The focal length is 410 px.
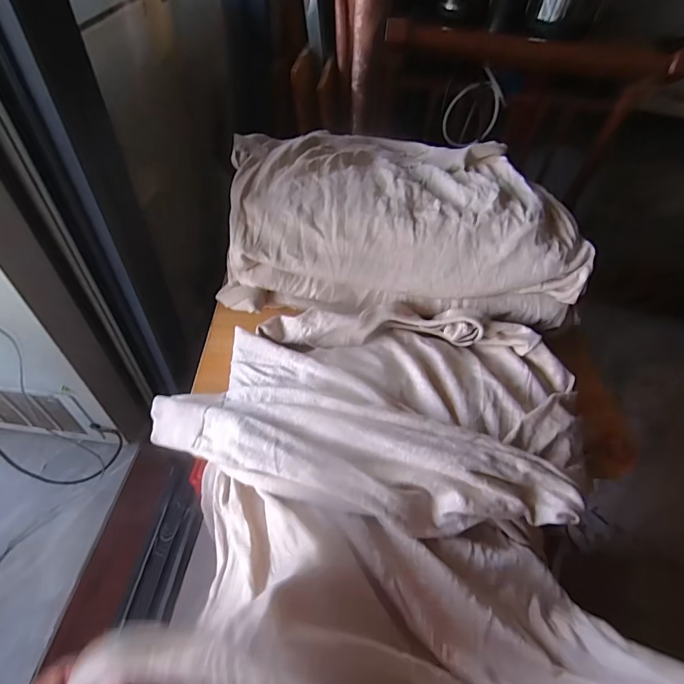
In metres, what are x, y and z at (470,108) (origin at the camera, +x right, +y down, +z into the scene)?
(0.323, -0.588, 1.032)

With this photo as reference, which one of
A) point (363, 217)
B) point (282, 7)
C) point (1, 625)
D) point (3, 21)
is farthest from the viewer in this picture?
point (282, 7)

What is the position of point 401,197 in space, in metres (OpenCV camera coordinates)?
(0.078, -0.189, 0.537)

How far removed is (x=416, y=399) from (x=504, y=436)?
0.331ft

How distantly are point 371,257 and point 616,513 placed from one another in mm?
645

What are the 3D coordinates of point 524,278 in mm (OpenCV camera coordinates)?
(232, -80, 522)

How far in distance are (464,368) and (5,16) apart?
0.528 metres

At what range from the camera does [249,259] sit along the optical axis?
1.736 ft

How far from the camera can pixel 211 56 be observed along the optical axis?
0.908 metres

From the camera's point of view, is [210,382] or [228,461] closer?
[228,461]

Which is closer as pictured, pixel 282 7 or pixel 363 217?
pixel 363 217

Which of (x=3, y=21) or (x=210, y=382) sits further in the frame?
(x=210, y=382)

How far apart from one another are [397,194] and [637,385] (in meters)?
0.765

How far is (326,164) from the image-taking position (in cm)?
57.3

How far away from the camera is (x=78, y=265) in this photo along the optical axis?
0.517 meters

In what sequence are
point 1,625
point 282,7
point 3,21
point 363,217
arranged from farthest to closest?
point 282,7 > point 1,625 > point 363,217 > point 3,21

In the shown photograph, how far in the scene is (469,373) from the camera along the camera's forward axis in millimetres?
487

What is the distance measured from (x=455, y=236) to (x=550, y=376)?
0.209 m

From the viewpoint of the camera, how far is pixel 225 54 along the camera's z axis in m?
0.907

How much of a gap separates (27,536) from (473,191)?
42.13 inches

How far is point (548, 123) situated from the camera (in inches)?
39.46

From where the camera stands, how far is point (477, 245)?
526 mm

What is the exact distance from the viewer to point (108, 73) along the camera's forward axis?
0.845 metres
